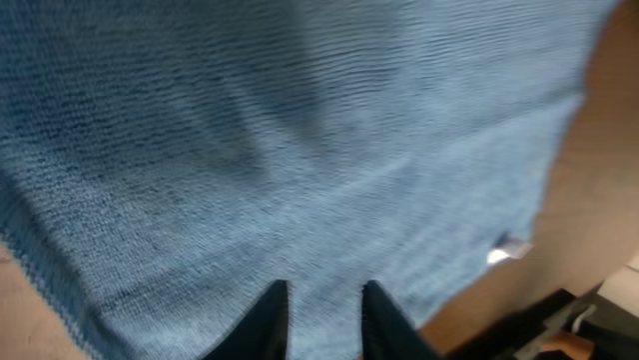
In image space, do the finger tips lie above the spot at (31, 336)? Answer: yes
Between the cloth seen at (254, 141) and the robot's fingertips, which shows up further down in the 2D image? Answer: the robot's fingertips
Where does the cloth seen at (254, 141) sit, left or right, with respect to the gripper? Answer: left
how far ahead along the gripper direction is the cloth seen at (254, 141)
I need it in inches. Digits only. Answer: 1.3
